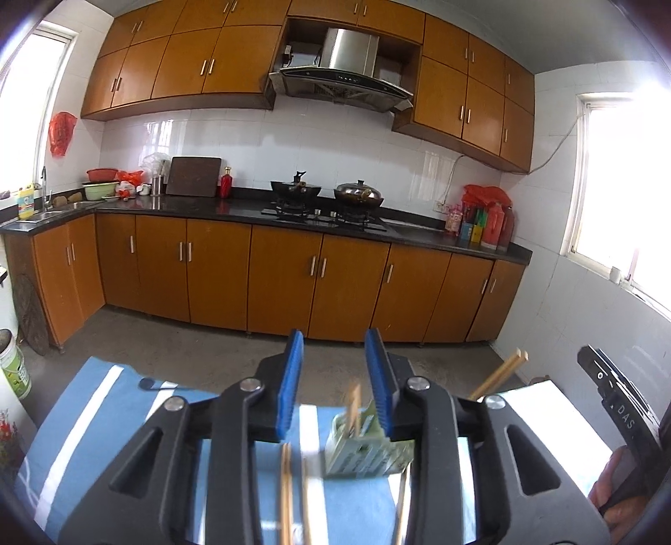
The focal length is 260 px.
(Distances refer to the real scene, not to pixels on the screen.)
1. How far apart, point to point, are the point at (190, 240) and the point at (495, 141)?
205 cm
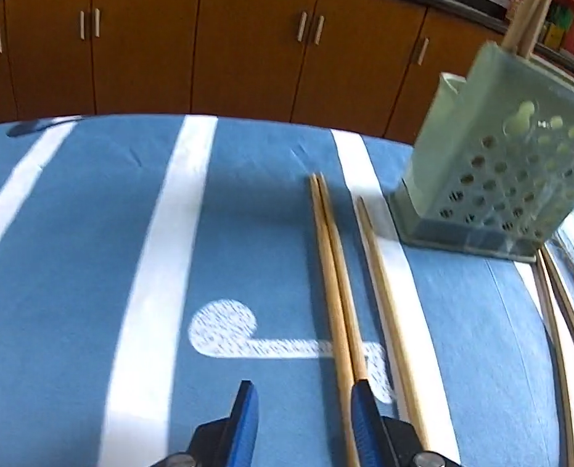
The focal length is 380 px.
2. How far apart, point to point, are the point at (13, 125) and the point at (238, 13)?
100 cm
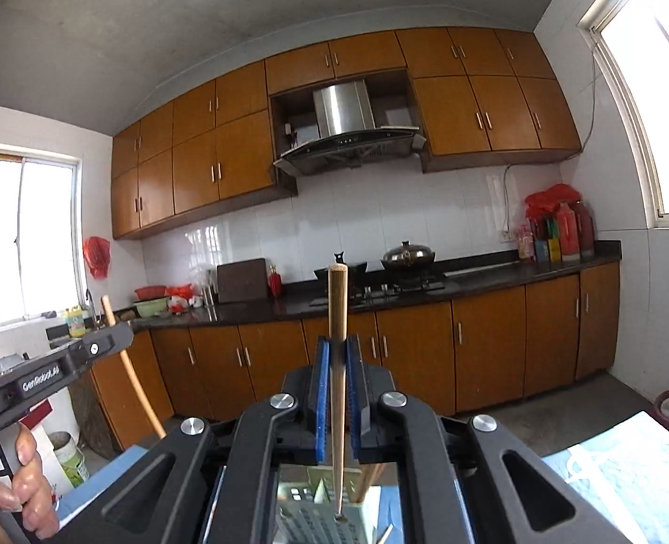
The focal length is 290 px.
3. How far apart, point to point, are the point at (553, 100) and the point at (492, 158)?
66 cm
